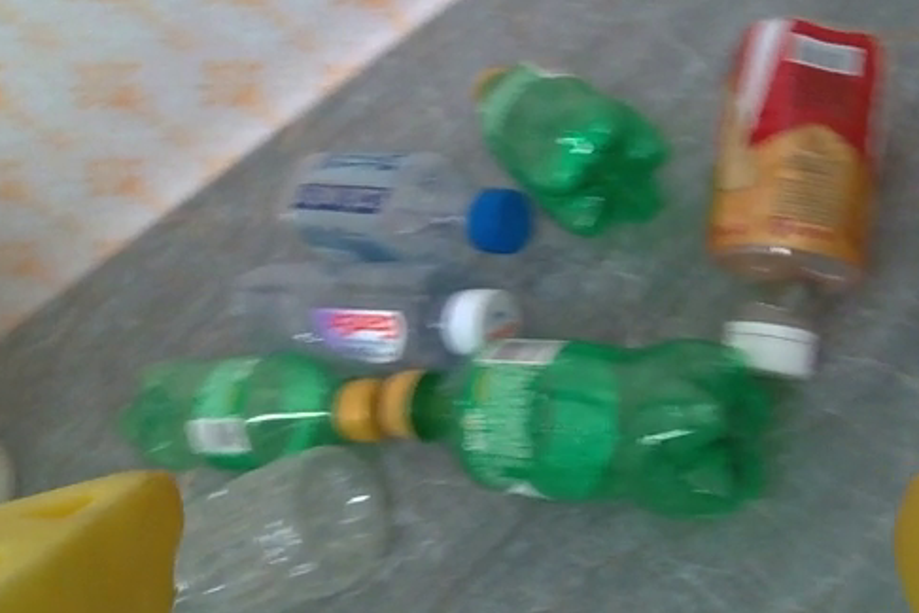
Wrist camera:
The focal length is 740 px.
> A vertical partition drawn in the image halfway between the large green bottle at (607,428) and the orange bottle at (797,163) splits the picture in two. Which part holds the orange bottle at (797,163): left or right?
Right.
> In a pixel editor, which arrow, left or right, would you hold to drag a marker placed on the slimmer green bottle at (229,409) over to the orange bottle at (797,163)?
Right.
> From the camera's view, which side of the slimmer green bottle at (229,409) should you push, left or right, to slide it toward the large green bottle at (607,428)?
Left.
